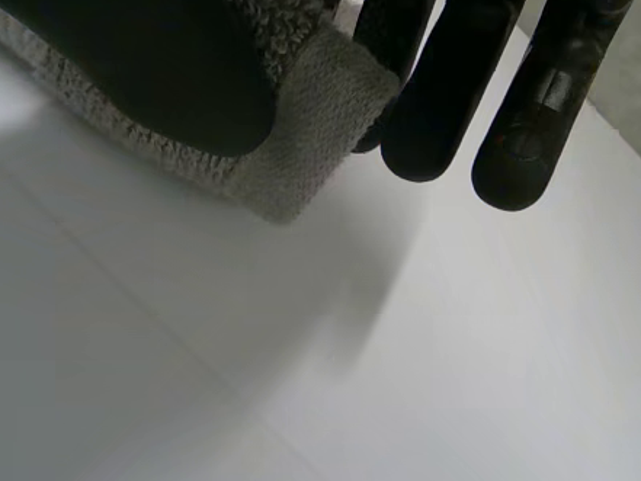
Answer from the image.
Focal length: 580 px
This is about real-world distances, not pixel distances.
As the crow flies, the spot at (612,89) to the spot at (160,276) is 563 mm.
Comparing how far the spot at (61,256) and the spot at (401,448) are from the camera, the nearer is the spot at (61,256).
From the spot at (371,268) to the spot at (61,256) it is 95 mm.
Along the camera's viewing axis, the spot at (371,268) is 184 mm out.
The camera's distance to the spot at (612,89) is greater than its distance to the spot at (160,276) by 424 mm.
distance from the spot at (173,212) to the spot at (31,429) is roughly 58 mm
